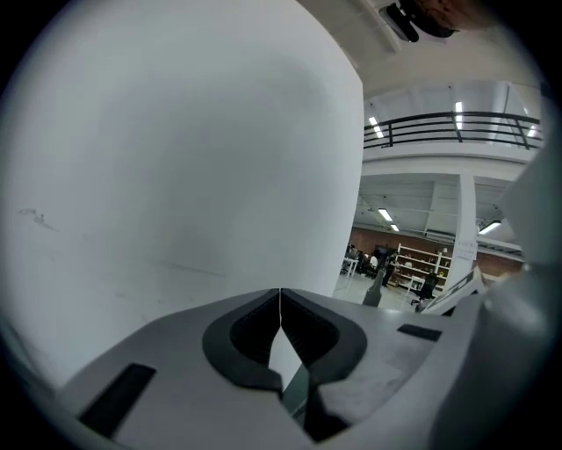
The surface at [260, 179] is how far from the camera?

26.0 cm

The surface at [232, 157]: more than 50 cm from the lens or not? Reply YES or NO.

NO

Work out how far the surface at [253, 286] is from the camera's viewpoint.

25.2 cm

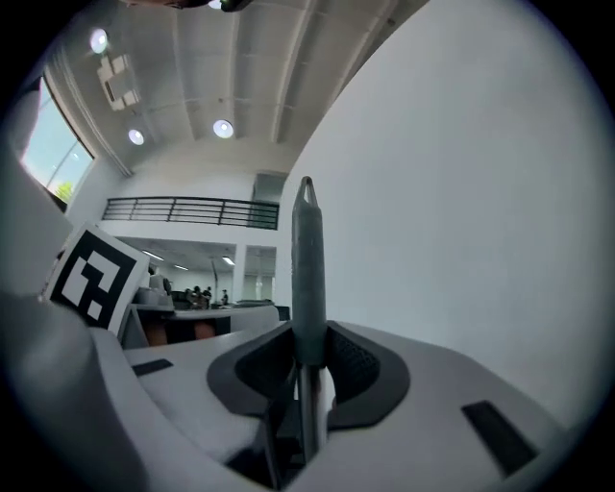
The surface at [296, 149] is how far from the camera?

539.1 cm

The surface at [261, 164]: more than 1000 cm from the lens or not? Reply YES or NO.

NO

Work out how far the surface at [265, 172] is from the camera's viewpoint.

482.1 cm

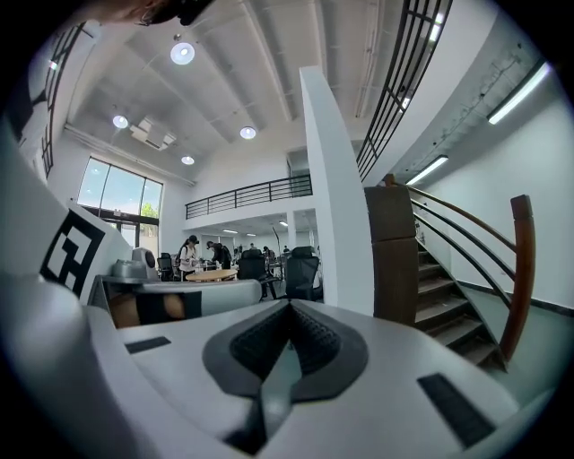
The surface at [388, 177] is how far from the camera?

233.2 cm

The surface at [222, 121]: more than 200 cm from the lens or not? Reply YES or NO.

YES

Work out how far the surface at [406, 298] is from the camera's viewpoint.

29.1 cm

